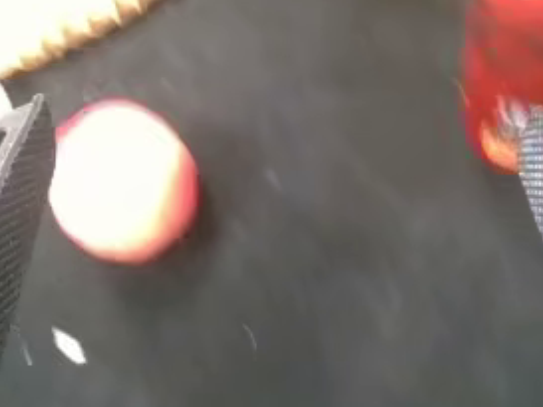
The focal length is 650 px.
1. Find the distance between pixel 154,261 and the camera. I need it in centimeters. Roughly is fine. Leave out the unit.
34
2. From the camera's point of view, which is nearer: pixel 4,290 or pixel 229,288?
pixel 4,290
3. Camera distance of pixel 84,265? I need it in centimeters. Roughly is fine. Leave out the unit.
35
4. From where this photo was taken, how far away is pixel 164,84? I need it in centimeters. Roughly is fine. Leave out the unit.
38
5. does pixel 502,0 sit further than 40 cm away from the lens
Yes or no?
no
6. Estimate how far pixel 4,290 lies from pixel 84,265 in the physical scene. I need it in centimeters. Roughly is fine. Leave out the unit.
25
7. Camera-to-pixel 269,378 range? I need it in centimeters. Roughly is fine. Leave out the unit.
31
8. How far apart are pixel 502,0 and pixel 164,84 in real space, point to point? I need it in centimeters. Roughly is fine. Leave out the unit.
22
